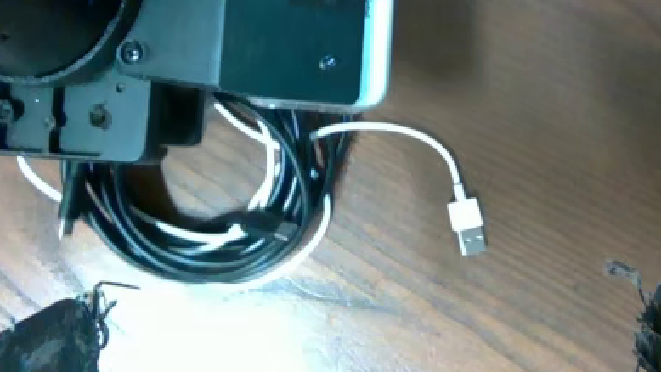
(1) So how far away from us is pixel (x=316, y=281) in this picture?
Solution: Around 26.9 cm.
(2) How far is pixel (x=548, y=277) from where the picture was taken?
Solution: Around 26.3 cm.
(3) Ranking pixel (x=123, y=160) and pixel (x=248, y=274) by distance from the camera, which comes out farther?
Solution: Pixel (x=248, y=274).
